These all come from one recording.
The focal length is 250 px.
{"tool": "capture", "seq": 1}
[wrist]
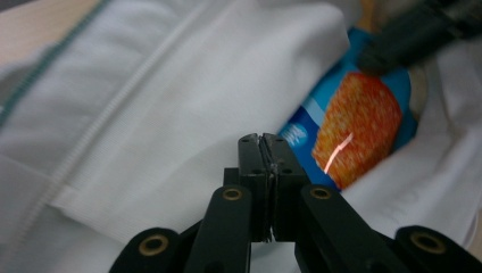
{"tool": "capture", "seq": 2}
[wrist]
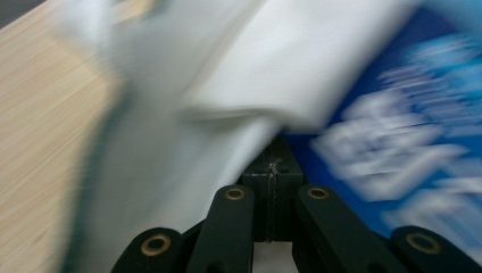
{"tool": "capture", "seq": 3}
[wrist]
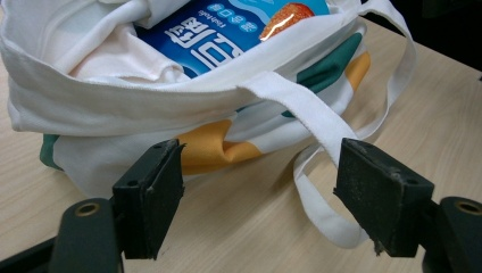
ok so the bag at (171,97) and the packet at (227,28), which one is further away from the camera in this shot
packet
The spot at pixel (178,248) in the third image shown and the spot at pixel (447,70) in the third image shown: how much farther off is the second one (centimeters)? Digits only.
24.8
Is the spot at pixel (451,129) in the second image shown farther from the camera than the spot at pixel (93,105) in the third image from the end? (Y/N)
N
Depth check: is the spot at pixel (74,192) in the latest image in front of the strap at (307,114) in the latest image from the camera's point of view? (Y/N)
N
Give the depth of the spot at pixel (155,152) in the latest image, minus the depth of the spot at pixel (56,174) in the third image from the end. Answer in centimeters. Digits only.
-3.3
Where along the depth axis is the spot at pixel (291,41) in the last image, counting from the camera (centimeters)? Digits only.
19.2
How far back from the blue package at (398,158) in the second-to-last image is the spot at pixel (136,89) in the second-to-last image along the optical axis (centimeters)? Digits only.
10.7
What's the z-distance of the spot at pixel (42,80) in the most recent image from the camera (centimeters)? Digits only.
10.9
